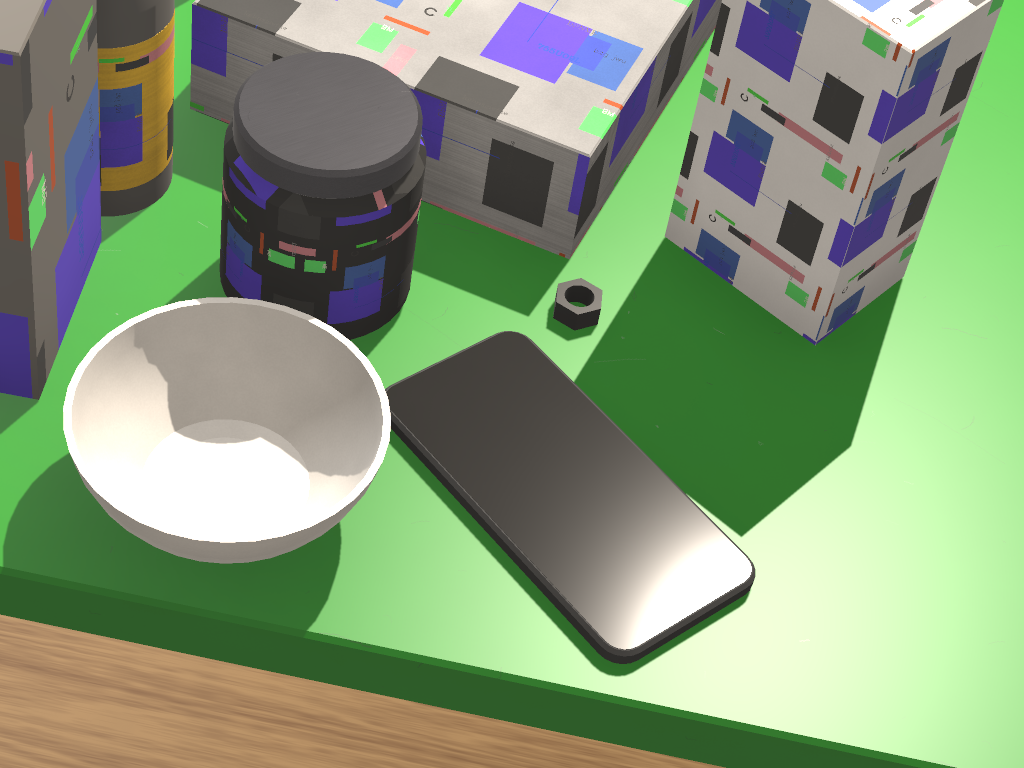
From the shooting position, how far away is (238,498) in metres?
0.835

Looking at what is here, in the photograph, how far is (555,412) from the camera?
88.0cm

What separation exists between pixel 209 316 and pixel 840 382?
0.269 meters

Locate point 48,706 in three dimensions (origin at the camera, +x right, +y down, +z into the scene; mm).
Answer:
(-321, 224, 1506)

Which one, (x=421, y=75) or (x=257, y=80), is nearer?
(x=257, y=80)

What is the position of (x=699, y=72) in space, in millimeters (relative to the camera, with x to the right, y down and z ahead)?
(91, -151, 1051)

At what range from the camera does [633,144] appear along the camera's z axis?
0.989m

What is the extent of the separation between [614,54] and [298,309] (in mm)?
190

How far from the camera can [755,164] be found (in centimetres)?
90.5

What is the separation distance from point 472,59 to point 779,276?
162 millimetres

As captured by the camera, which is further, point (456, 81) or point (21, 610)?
point (456, 81)

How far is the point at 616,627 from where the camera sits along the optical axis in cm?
81.1

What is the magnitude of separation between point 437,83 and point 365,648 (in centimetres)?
25.8

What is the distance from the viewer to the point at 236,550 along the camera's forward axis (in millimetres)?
776

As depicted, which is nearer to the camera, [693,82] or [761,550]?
[761,550]

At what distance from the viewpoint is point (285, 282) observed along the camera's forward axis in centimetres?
86.8

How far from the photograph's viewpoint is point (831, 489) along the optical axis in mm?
881

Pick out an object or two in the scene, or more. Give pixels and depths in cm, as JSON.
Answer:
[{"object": "phone", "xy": [568, 496], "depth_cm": 85.1}, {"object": "bowl", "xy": [226, 427], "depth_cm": 85.8}]
